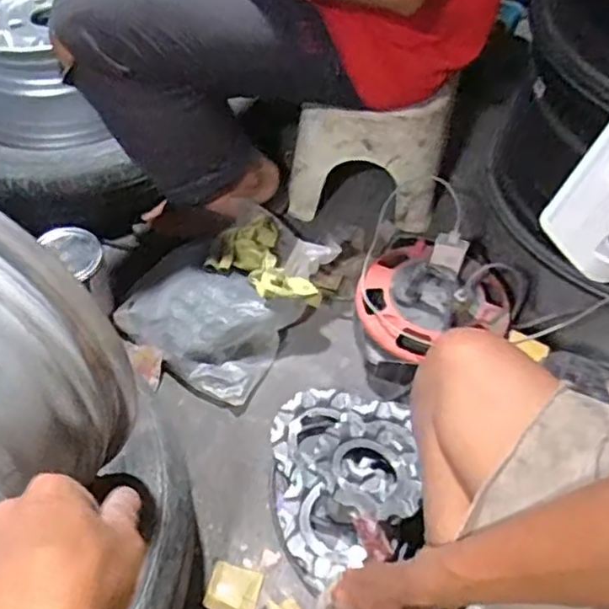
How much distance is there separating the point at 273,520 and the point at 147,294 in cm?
35.5

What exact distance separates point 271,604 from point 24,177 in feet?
2.23

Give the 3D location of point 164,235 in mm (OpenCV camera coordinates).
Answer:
(-228, -113, 1044)

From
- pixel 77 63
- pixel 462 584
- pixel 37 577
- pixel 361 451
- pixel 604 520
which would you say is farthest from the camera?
pixel 361 451

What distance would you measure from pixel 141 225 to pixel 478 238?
53.1 centimetres

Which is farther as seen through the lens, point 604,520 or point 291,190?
point 291,190

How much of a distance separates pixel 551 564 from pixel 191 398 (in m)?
0.53

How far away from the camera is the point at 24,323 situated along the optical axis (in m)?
0.45

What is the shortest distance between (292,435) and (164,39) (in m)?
0.53

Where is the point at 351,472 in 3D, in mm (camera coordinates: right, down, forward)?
(55, 204, 808)

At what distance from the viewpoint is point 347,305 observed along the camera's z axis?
3.194 ft

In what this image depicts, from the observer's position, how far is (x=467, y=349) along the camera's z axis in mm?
626

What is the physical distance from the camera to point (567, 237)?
65.2 cm

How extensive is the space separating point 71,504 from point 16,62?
0.80 meters

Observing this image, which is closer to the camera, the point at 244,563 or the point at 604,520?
the point at 604,520

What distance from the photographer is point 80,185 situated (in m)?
0.95

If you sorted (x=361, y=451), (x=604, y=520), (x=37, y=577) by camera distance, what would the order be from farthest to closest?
(x=361, y=451), (x=604, y=520), (x=37, y=577)

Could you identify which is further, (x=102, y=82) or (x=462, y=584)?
(x=102, y=82)

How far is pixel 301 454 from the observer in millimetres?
841

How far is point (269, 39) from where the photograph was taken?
77.5cm

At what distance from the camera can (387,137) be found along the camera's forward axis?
94.0 centimetres

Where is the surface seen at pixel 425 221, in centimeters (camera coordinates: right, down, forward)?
(18.8, -13.2, 105.5)

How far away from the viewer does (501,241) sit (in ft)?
3.45
